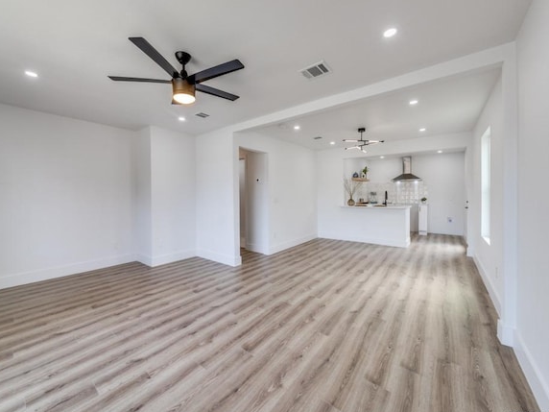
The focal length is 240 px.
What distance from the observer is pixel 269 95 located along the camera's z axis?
3194 mm

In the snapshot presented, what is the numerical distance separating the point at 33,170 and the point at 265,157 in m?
4.14

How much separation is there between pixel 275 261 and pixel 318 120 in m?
2.87

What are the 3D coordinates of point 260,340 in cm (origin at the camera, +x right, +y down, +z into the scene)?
(-14, 127, 226)

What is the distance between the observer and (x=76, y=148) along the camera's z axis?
4.05 meters

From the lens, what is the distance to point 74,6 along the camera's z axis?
1.61 m

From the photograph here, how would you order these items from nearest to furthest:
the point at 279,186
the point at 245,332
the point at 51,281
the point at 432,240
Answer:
the point at 245,332 → the point at 51,281 → the point at 279,186 → the point at 432,240

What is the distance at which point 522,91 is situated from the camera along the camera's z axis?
1979mm

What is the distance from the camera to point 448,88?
3.11m

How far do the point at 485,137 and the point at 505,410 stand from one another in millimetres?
3803

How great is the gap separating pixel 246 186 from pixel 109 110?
3239mm

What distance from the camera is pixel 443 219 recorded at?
7.93 m

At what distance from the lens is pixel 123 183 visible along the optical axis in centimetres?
468

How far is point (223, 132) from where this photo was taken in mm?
4668

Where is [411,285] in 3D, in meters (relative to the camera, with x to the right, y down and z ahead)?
(2.01, 1.17, 3.63)

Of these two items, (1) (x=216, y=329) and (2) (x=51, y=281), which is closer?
(1) (x=216, y=329)

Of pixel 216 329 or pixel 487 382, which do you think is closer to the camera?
pixel 487 382

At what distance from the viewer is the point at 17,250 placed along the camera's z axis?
3519 millimetres

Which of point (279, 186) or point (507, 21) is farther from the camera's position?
point (279, 186)

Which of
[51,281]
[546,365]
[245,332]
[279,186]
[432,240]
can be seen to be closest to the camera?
[546,365]

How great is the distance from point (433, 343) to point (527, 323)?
2.26 feet

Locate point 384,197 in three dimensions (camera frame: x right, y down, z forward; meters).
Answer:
(3.91, -0.33, 8.65)

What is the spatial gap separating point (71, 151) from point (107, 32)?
122 inches
